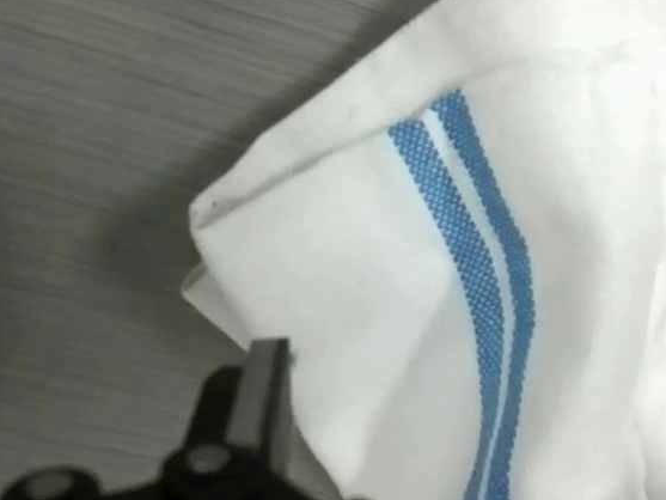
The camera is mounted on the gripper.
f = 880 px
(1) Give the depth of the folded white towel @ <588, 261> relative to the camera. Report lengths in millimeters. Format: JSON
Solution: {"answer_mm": 214}
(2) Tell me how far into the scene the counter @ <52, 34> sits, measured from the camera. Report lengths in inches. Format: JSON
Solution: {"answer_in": 9.5}
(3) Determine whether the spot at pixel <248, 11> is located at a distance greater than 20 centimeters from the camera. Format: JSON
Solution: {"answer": true}
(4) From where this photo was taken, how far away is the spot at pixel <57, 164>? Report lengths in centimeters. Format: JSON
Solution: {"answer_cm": 25.1}
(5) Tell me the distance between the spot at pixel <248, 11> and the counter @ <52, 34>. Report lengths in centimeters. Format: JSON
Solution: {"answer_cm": 5.3}
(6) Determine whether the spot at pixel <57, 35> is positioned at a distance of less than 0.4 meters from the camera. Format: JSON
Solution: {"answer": true}
